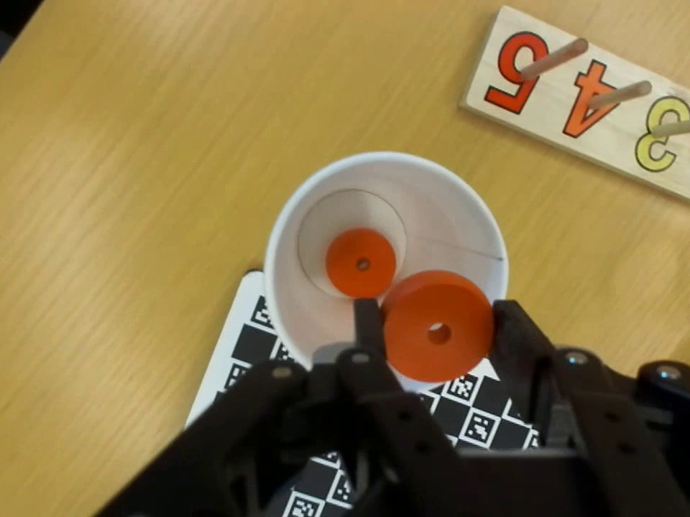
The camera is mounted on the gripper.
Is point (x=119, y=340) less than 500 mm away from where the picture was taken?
Yes
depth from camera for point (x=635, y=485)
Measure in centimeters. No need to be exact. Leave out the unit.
8
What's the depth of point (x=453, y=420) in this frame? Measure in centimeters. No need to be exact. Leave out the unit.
31
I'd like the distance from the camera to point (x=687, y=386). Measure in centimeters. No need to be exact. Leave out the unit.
11
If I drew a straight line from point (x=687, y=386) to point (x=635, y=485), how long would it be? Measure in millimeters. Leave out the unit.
47
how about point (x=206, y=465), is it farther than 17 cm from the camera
No
